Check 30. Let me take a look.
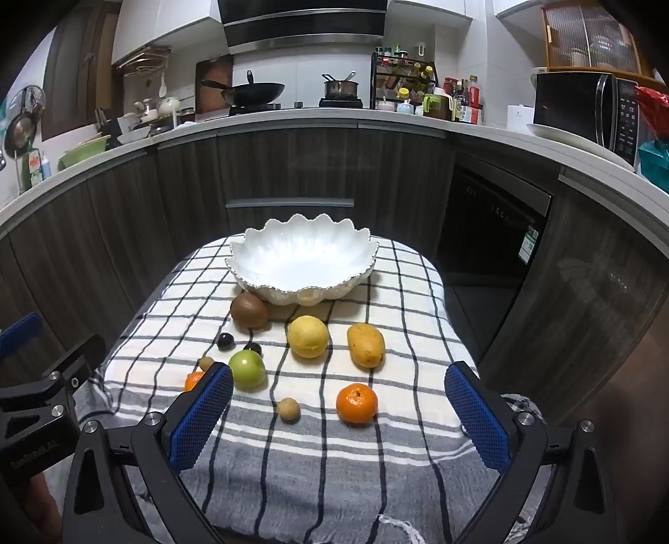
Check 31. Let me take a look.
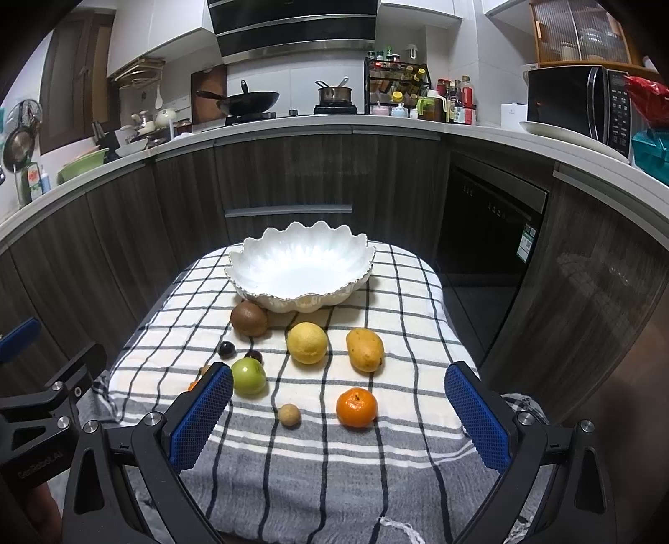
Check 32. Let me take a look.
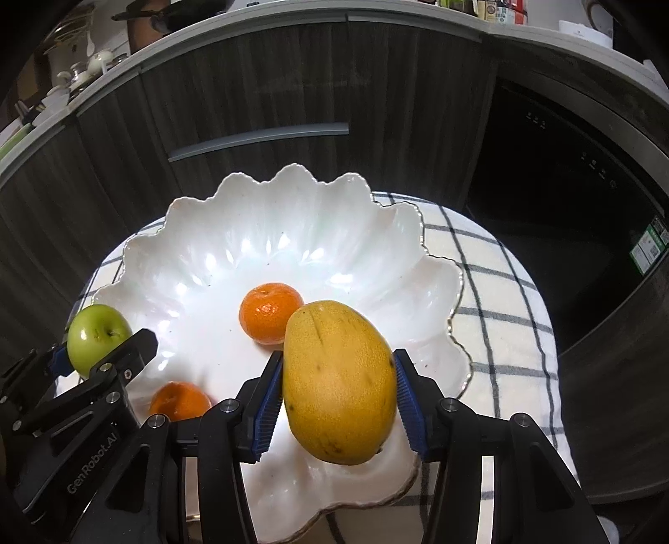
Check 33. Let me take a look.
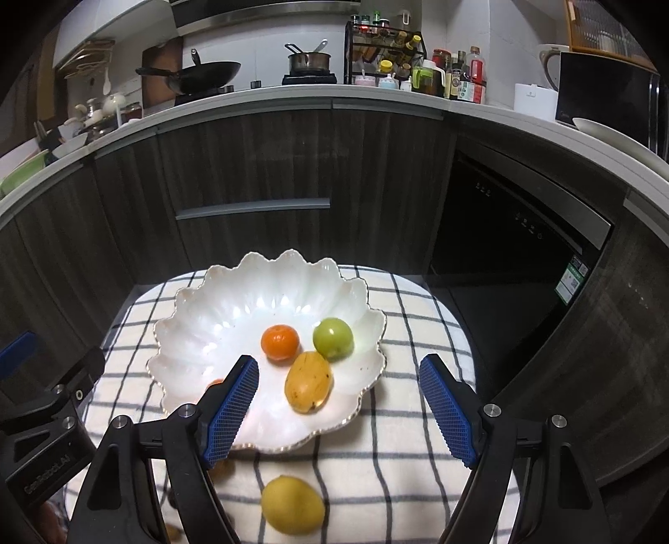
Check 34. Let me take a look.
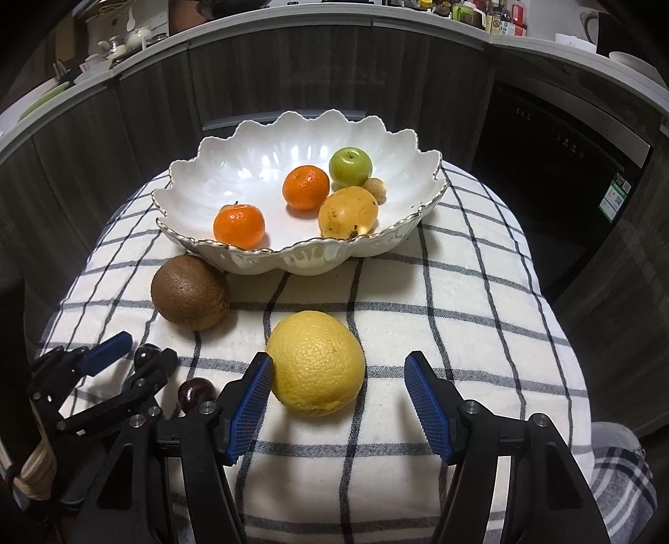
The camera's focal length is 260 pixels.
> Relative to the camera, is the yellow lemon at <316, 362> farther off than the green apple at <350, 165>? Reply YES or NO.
NO
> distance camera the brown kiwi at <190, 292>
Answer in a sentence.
The z-distance from the camera to the brown kiwi at <190, 292> is 151 mm.
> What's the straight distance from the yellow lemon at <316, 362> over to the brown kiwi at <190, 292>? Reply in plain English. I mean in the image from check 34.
Straight-line distance, the yellow lemon at <316, 362> to the brown kiwi at <190, 292>: 99 mm.
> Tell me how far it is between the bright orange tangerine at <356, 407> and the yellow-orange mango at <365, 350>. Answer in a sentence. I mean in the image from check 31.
The actual distance between the bright orange tangerine at <356, 407> and the yellow-orange mango at <365, 350> is close to 87 mm.
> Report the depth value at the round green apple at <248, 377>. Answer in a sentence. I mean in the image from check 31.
The depth of the round green apple at <248, 377> is 284 mm.
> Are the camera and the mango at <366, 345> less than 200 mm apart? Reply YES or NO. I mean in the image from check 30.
NO
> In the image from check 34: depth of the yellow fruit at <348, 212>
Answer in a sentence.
The camera is separated from the yellow fruit at <348, 212> by 201 mm.
